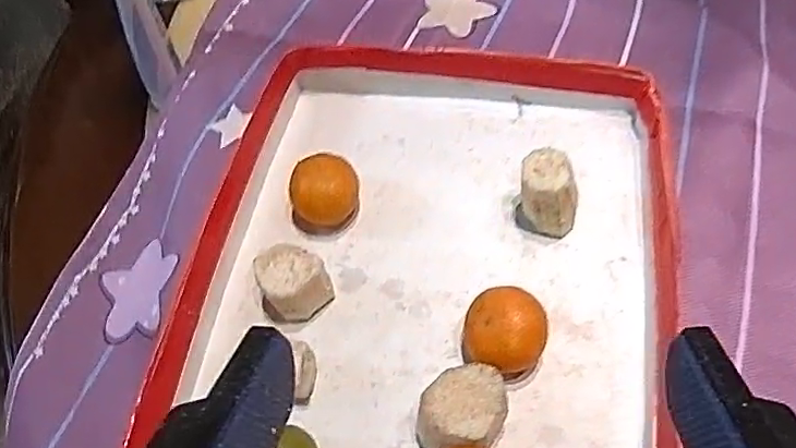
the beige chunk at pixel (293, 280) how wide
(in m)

0.029

